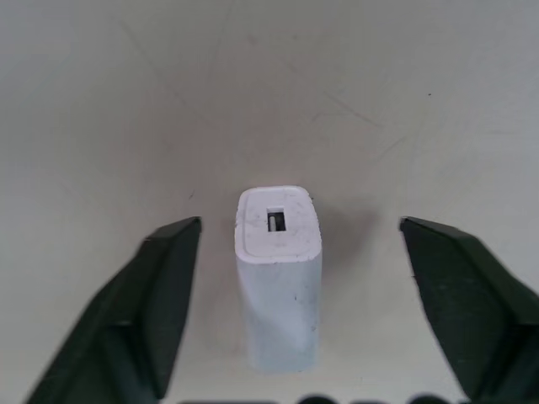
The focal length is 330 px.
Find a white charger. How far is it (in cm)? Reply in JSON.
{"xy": [278, 237], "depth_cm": 8.8}
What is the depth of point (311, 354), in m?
0.096
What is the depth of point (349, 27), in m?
0.085
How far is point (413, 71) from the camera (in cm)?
9.1
